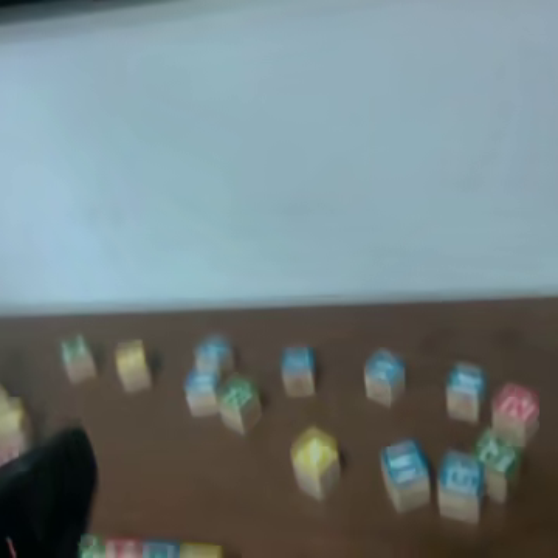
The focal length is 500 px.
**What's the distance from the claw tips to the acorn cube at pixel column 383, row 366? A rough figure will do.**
0.42 metres

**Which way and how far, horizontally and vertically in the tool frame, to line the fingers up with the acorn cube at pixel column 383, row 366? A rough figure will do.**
right: 0.05 metres, down: 0.22 metres

